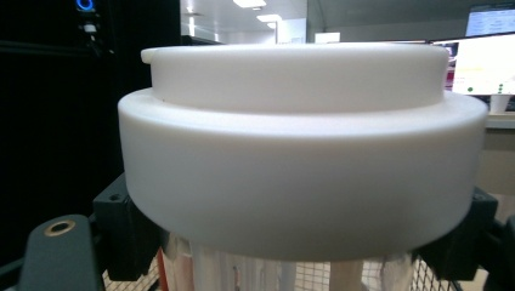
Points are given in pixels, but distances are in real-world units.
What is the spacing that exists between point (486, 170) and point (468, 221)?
1755 mm

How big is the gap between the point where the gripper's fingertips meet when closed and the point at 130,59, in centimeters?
145.3

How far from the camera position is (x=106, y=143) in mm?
1419

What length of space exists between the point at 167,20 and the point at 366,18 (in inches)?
119.44

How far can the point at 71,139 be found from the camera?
1.274 m

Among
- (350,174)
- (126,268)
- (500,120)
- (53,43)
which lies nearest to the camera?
(350,174)

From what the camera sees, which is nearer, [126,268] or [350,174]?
[350,174]

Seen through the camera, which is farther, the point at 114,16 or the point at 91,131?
the point at 91,131

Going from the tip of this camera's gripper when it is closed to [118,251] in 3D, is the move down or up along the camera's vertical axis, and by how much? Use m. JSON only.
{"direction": "down", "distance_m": 0.023}

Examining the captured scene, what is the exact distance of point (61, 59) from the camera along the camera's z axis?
1171 mm

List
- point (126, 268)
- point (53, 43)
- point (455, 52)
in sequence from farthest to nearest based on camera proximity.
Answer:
point (455, 52) > point (53, 43) > point (126, 268)

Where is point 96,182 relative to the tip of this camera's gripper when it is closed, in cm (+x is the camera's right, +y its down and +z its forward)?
(-87.1, 19.4, 129.8)

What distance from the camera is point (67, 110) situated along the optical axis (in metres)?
1.246

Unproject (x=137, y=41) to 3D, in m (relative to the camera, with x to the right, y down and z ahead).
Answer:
(-0.592, -0.515, 1.305)

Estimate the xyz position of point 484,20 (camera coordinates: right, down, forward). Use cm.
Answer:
(277.0, -153.2, 320.6)

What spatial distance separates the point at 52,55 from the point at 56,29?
0.589 feet

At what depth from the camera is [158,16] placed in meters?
1.265

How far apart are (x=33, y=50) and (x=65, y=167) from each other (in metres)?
0.526

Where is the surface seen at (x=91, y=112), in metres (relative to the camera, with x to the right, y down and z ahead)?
(-0.867, -0.174, 1.377)

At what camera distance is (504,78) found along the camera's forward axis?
1516 mm

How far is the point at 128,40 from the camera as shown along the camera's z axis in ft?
4.279

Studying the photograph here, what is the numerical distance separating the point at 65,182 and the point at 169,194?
59.32 inches

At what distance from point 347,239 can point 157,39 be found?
145.3 cm

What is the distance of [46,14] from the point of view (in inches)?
46.22

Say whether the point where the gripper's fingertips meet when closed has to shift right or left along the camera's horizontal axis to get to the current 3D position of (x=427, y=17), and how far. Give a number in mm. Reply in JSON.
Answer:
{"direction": "right", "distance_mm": 2126}

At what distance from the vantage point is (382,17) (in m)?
3.377

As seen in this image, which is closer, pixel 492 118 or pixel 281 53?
pixel 281 53
